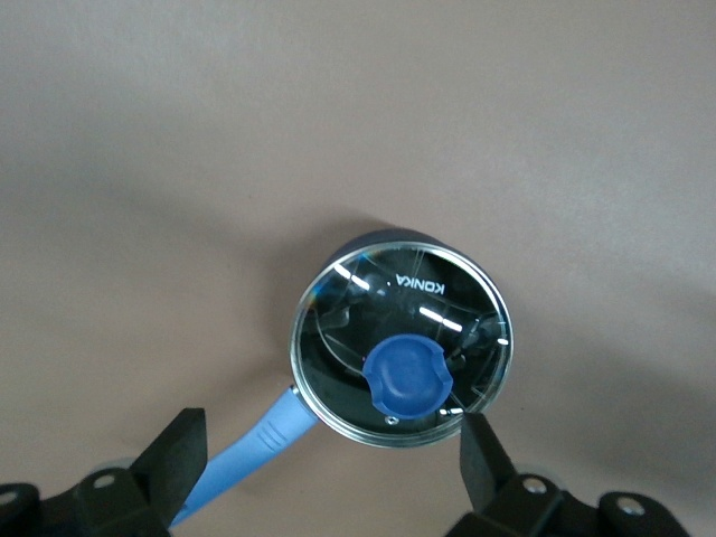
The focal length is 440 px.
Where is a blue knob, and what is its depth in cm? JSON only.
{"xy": [406, 374], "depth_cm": 28.9}
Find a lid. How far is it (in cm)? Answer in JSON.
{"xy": [401, 338], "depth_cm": 27.8}
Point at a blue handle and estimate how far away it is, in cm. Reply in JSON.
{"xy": [289, 418], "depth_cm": 34.8}
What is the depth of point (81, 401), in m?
0.432
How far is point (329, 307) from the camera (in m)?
0.341
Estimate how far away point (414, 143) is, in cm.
37.6
